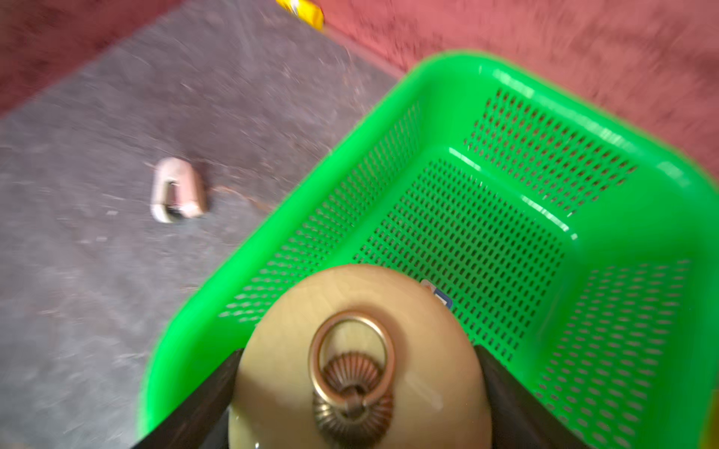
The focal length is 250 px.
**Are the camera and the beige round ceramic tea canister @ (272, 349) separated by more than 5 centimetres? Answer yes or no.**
Yes

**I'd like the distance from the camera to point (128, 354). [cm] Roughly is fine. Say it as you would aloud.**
Twenty-four centimetres

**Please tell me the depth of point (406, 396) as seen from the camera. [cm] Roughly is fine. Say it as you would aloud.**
Seven centimetres

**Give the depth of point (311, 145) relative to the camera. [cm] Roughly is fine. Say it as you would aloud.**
Thirty-three centimetres

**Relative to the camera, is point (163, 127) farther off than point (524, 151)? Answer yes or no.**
Yes

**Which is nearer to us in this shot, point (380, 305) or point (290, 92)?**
Point (380, 305)

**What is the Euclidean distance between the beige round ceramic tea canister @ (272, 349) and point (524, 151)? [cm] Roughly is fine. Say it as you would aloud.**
Twenty-nine centimetres

